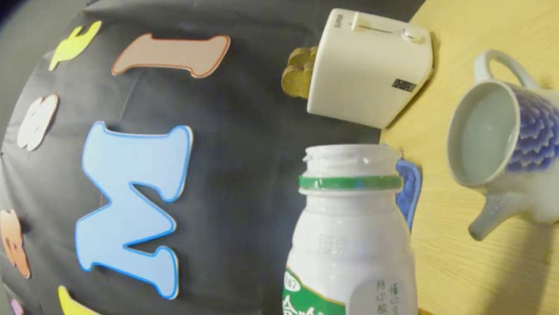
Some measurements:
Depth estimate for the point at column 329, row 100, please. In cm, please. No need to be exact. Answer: 48 cm
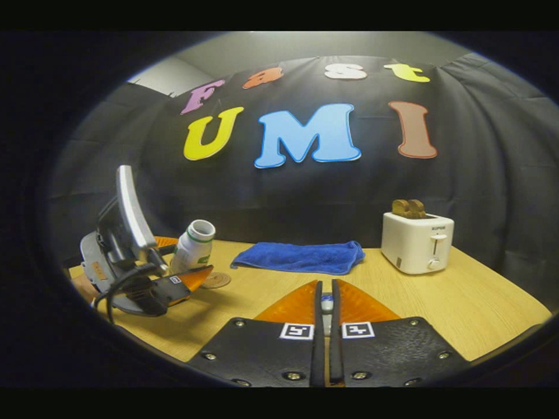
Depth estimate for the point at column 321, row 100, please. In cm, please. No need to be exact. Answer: 58 cm
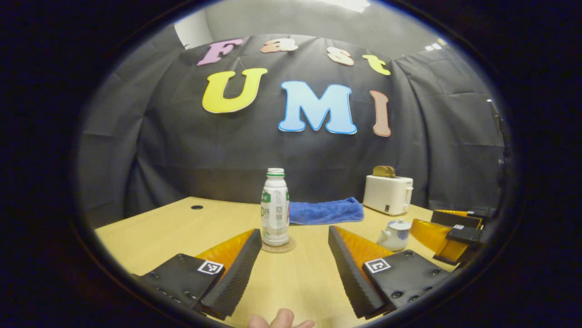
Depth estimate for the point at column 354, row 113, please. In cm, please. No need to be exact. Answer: 62 cm
